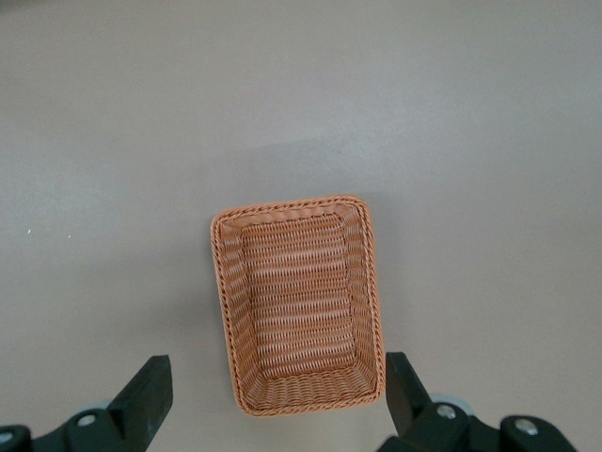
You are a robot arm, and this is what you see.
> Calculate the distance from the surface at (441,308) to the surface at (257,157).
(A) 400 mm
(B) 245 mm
A
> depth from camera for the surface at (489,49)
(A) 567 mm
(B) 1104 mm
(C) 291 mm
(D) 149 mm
A
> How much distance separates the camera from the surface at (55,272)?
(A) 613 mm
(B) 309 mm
A
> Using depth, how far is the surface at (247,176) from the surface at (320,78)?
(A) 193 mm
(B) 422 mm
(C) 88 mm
A
